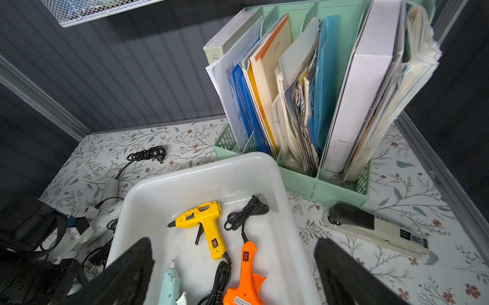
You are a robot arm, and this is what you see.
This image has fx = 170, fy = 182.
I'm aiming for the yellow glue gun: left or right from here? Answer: left
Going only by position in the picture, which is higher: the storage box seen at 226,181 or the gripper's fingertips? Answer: the storage box seen at 226,181
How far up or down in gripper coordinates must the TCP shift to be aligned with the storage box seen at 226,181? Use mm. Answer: down by 138
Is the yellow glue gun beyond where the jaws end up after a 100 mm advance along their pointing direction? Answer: yes
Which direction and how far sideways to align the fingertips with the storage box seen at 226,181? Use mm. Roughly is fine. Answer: left by 25
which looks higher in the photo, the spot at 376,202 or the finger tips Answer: the spot at 376,202
